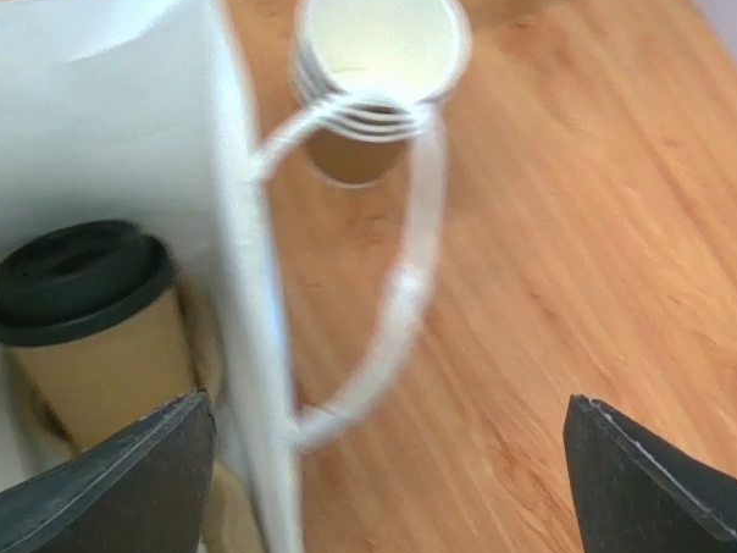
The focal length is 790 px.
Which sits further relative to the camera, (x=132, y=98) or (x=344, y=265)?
(x=344, y=265)

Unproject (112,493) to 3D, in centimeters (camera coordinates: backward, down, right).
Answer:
(-9.7, 2.7, -3.2)

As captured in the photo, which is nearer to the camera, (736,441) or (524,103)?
(736,441)

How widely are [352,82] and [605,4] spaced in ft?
1.028

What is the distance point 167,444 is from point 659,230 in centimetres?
51.0

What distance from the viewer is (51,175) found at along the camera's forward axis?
297 millimetres

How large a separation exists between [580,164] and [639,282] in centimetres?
9.6

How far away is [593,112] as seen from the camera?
58.9cm

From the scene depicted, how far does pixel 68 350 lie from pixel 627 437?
0.253 metres

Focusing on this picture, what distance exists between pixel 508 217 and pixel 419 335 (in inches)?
4.28

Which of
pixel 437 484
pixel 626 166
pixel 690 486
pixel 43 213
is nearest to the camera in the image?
pixel 690 486

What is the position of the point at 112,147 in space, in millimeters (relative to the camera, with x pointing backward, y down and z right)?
(-293, -47, -93)

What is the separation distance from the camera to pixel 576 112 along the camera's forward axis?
1.923ft

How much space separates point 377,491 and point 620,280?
0.226 metres

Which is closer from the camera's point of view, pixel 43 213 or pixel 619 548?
pixel 619 548

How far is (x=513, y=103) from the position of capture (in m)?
0.579

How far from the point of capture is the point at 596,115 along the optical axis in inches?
23.17

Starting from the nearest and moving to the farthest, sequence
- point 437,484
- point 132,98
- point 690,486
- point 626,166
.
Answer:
point 690,486
point 132,98
point 437,484
point 626,166

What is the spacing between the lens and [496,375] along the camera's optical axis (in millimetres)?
507

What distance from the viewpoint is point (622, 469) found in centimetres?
11.1

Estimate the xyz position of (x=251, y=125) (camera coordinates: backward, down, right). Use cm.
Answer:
(-53.7, -10.1, -7.7)

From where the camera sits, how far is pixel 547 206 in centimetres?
55.5

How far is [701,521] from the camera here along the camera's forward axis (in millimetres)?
83
